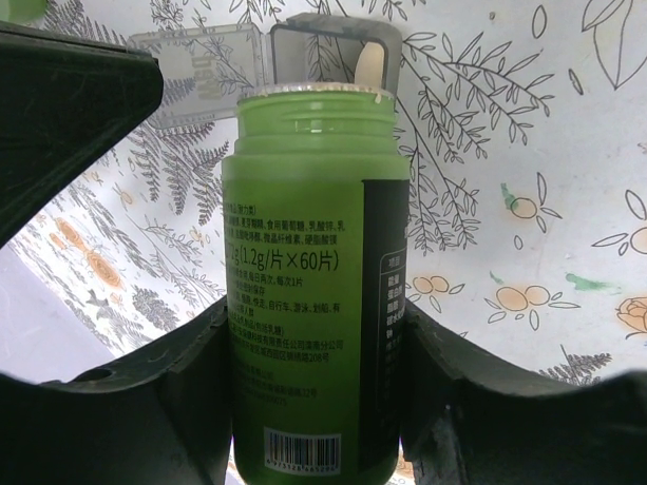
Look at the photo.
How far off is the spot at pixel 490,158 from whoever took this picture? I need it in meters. 0.135 meters
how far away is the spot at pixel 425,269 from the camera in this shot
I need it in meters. 0.177 meters
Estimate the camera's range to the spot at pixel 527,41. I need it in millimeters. 111 millimeters
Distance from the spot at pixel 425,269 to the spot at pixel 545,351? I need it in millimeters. 60 millimeters
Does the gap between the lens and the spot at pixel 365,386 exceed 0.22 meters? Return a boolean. False
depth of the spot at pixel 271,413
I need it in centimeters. 9.7 centimeters
